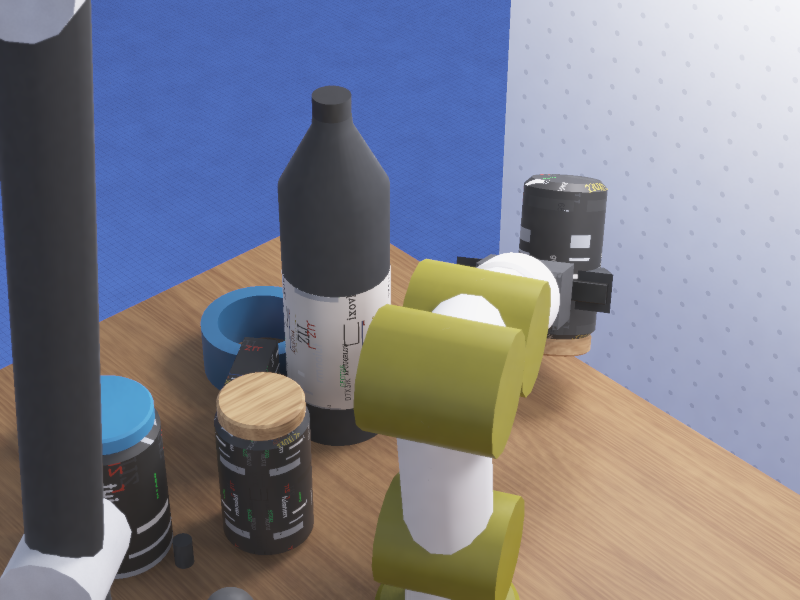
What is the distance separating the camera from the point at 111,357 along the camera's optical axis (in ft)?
4.683

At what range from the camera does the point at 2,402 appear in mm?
1375

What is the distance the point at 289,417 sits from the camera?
1.154m

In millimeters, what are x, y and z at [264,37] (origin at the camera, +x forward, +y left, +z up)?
(3651, 315, 609)

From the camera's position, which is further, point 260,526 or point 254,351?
point 254,351

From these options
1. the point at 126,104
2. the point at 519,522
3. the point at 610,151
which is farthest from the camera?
the point at 126,104

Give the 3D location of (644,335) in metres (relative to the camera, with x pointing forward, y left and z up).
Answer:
(1.750, -0.272, -0.040)

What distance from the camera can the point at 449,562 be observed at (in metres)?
1.062

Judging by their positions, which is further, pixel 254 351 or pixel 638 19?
pixel 638 19

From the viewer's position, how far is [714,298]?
1644mm

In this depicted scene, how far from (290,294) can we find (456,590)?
30.4 centimetres

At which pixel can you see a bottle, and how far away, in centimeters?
(332,262), 121.9 centimeters

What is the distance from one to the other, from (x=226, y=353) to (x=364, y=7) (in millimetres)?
2539

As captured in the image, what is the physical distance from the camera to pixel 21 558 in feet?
3.026

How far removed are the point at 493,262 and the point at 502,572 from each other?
0.227m

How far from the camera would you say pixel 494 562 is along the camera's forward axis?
1.054 metres

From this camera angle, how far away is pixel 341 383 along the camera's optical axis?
1.290m

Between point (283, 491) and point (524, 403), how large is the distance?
0.280 meters
